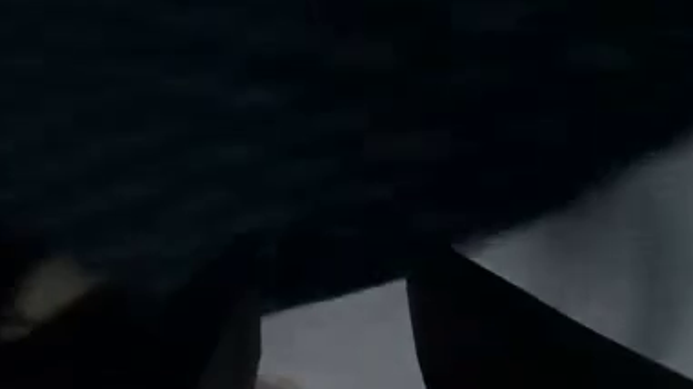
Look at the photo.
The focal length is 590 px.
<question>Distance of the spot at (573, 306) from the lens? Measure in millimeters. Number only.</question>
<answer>154</answer>
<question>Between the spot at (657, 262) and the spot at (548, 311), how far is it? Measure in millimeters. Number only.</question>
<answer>78</answer>
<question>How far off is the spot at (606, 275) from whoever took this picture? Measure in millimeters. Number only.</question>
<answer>147</answer>
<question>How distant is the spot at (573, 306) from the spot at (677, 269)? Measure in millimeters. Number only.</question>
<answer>24</answer>
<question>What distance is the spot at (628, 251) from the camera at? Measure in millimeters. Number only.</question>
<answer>142</answer>
